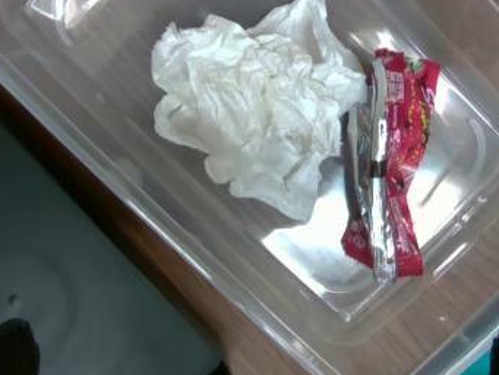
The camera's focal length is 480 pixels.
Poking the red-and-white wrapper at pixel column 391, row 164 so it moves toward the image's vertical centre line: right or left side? right
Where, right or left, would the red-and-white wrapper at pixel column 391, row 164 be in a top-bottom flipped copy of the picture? right
